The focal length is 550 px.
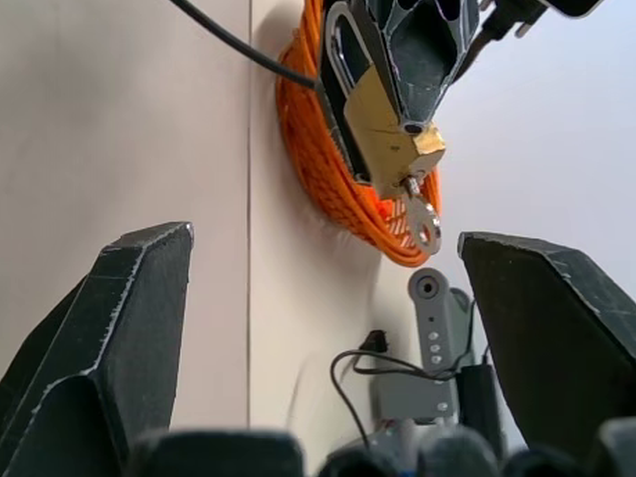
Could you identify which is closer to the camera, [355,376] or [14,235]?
[14,235]

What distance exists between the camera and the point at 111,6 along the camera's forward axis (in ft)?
0.965

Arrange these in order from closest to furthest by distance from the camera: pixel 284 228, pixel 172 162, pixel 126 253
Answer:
pixel 126 253 < pixel 172 162 < pixel 284 228

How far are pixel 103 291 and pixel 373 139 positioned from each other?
6.6 centimetres

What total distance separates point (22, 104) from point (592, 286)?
238 mm

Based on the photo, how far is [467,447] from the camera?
53mm

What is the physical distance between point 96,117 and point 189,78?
97mm

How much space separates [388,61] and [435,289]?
452 mm

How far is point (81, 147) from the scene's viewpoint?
10.20 inches

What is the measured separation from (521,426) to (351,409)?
0.423m

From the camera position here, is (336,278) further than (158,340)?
Yes

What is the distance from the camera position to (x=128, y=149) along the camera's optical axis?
0.948 ft

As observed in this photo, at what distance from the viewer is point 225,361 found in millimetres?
345

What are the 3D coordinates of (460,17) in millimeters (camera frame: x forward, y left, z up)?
(106, -28, 43)

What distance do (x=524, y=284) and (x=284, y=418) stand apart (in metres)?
0.339

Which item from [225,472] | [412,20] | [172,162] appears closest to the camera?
[225,472]

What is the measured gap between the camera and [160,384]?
0.263 ft

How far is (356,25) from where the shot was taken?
110 mm

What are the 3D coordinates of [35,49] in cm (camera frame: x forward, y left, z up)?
(24.2, 13.1, 8.8)

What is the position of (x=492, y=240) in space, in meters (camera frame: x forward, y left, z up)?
(0.095, -0.030, 0.000)

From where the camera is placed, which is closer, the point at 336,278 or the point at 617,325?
the point at 617,325

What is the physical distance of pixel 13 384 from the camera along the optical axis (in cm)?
5.9

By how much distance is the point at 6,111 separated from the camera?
223 mm
